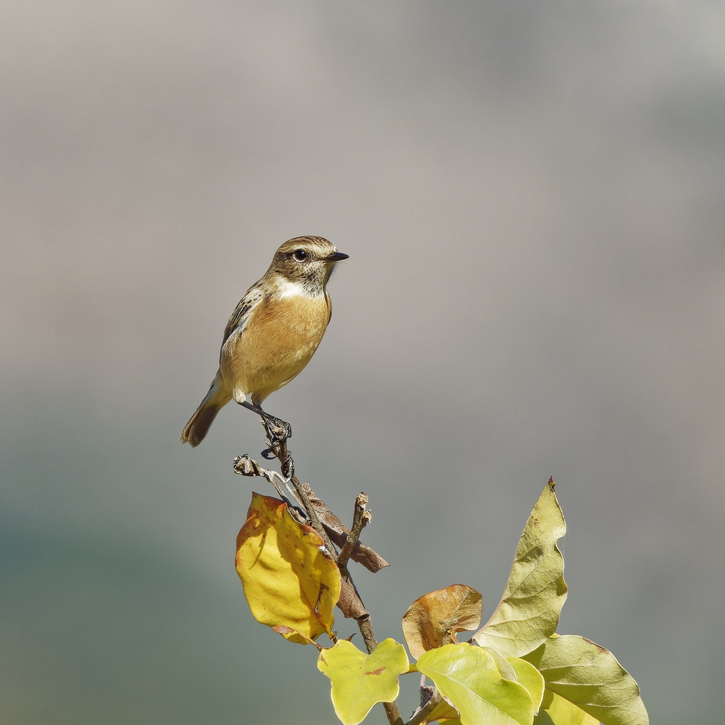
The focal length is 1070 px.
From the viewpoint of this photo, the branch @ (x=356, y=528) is 20.5 in away.
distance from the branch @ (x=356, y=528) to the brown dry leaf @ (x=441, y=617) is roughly 2.4 in
